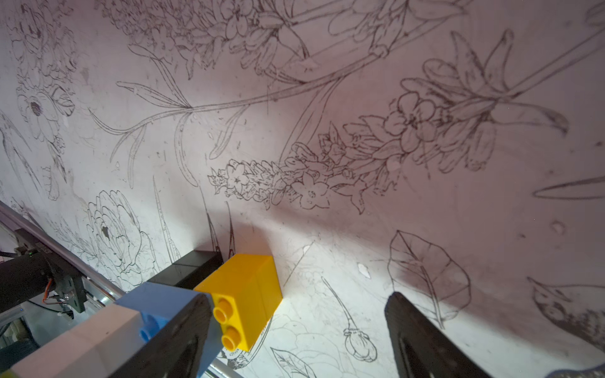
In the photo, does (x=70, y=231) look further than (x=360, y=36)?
Yes

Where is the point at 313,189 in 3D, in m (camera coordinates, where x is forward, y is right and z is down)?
(0.117, 0.009, 0.002)

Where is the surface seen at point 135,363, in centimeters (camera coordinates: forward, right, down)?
(6.1, -4.6, 4.7)

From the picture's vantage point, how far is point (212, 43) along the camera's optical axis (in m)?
0.12

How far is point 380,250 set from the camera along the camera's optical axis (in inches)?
4.29

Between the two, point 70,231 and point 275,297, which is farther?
point 70,231

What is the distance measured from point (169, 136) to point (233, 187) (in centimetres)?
6.4

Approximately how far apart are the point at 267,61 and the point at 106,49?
14.6cm

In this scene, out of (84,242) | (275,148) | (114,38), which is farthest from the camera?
(84,242)

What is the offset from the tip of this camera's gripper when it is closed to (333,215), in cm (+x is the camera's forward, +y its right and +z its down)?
(2.0, 1.9, -3.5)

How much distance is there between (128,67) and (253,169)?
0.12m

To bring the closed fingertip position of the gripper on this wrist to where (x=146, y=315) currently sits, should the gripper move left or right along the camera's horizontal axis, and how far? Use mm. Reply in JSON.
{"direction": "left", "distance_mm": 80}

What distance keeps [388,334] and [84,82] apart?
297 millimetres

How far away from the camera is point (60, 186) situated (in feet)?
0.87

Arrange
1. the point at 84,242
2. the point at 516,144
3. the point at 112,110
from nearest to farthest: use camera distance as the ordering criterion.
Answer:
the point at 516,144 → the point at 112,110 → the point at 84,242

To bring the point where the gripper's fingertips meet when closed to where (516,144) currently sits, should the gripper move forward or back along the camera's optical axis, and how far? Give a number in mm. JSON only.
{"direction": "back", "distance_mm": 18}

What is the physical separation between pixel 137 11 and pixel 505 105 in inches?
8.20

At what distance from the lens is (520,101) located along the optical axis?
74 mm

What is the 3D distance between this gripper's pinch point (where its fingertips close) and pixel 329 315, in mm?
50

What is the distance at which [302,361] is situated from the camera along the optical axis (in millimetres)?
153

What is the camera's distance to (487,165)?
0.270 ft

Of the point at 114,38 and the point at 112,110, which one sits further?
the point at 112,110

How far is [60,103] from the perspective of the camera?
21.4cm

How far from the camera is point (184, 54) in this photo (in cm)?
13.2

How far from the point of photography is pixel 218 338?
0.12 meters

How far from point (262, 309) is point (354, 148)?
0.10 metres

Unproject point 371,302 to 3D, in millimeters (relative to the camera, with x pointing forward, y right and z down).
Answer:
(118, 41, 61)
